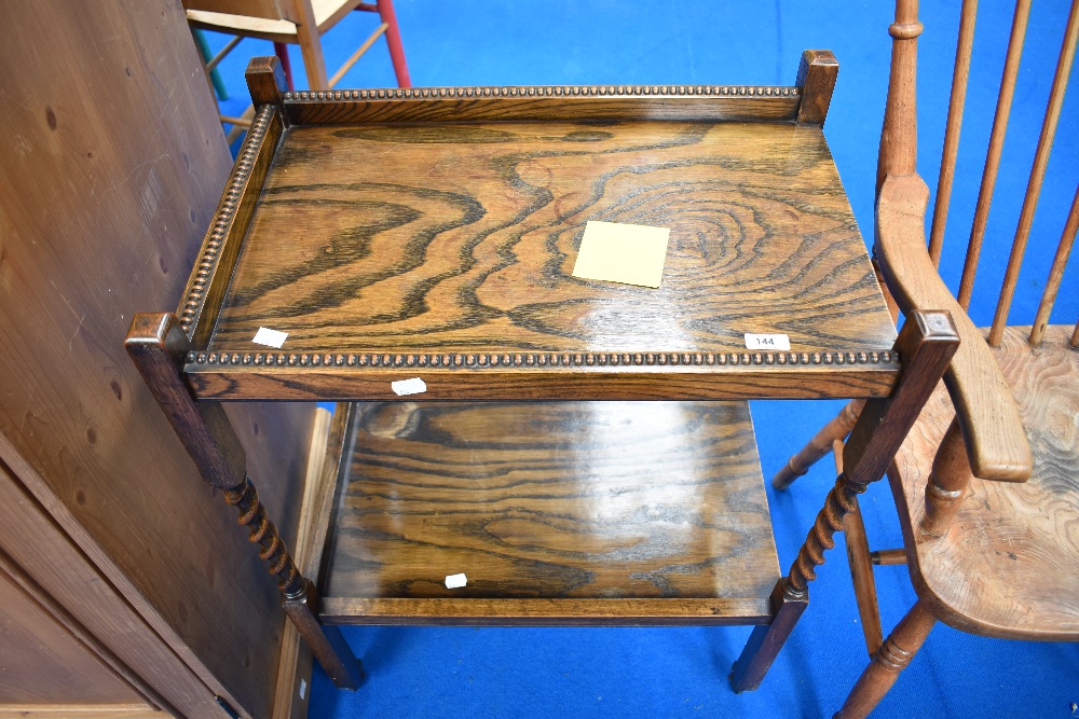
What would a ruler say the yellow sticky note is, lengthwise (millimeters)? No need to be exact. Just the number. 72
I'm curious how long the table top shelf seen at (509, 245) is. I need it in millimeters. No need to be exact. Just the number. 541
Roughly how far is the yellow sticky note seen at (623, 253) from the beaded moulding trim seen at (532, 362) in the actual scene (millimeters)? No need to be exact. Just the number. 152
